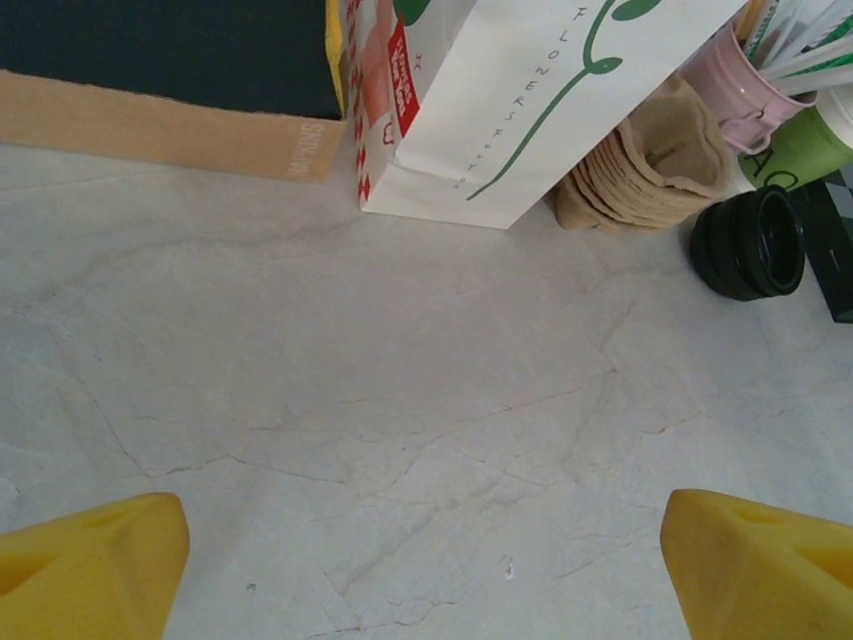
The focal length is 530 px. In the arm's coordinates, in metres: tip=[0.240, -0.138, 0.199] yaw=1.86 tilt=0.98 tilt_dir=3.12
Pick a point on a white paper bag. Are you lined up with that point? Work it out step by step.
White paper bag: at (484, 99)
Where the gripper would land if lowered vertically: (257, 556)
Gap right in the image ≈ 0.062 m
Gap up in the image ≈ 0.198 m
Image right, in the arm's axes = (cos(yaw), sin(yaw)) = (cos(1.86), sin(1.86)) = (-0.285, 0.958)
Image up, in the arm's axes = (-sin(yaw), cos(yaw)) = (-0.958, -0.285)
Move = gap right × image right + gap up × image up = 0.062 × (-0.285, 0.958) + 0.198 × (-0.958, -0.285) = (-0.207, 0.003) m
Goal = tip + move = (0.240, -0.138) + (-0.207, 0.003) = (0.033, -0.135) m
Length of the move = √((-0.207)² + 0.003²) = 0.207 m
Lined up (within 0.02 m)? 0.207 ≥ 0.02, so no
